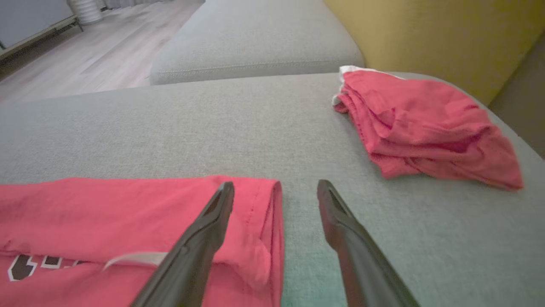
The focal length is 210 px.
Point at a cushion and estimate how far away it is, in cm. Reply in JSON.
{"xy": [245, 37], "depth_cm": 52.5}
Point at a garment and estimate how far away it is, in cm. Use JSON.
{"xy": [84, 220], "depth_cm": 16.4}
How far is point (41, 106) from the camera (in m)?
0.340
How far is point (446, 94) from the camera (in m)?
0.236
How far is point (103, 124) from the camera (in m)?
0.272
